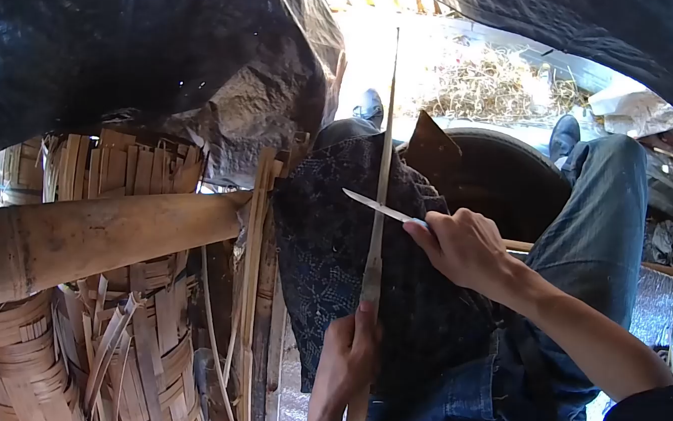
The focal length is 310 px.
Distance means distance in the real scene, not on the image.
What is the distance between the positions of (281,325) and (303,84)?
1.473ft

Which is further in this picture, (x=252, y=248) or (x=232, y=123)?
(x=232, y=123)

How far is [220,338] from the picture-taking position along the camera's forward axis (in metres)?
0.614

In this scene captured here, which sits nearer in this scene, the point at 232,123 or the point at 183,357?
the point at 183,357

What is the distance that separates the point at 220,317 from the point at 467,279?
532mm

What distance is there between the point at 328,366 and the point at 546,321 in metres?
0.232

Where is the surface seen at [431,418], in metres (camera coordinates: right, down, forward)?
(0.094, 0.220, 0.259)

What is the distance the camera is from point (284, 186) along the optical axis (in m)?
0.432

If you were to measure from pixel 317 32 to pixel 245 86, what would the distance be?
189 millimetres

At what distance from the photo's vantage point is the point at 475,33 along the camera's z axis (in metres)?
0.876

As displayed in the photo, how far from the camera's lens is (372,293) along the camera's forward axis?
336mm

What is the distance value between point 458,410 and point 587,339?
0.155 meters

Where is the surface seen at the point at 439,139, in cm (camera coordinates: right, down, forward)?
(20.1, -14.1, 57.5)

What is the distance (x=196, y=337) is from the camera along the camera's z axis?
0.640 metres

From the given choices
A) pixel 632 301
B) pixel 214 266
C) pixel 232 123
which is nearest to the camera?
pixel 632 301

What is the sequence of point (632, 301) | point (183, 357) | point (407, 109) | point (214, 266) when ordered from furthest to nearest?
1. point (407, 109)
2. point (214, 266)
3. point (183, 357)
4. point (632, 301)

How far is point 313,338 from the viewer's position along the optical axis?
37.7cm

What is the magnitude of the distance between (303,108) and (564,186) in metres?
0.590

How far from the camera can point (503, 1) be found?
15.08 inches

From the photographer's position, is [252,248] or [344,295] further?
[252,248]

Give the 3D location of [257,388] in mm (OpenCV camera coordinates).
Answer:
(-174, 365, 550)

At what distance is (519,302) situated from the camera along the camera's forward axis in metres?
0.269

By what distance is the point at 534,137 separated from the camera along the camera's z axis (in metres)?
0.836
